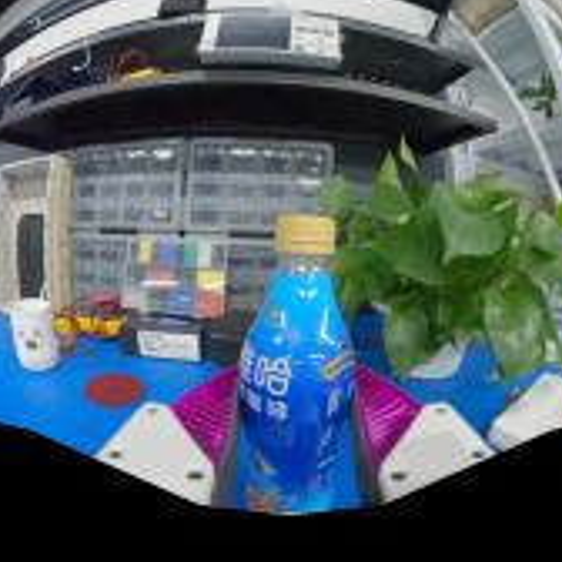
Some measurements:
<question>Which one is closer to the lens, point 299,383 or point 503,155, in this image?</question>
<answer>Point 299,383</answer>
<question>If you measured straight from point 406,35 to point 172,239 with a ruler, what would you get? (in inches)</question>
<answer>~26.2 inches</answer>
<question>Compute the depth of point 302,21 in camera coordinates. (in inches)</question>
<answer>~12.1 inches</answer>
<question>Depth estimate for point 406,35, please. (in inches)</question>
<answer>~16.6 inches</answer>
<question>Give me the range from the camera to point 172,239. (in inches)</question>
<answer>~19.6 inches</answer>
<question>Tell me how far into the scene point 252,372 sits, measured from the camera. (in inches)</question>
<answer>~4.5 inches</answer>
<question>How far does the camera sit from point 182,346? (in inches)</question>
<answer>~17.2 inches</answer>
